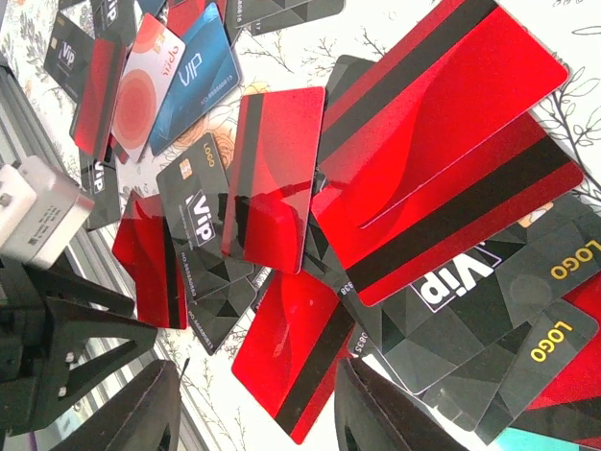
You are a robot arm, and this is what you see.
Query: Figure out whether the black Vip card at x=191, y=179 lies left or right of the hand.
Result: Left.
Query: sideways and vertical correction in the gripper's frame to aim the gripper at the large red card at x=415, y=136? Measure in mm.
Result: 57 mm to the right / 38 mm up.
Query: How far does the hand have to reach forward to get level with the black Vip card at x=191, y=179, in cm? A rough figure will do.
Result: 16 cm.
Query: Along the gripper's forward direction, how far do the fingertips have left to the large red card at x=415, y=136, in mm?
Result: 88 mm.
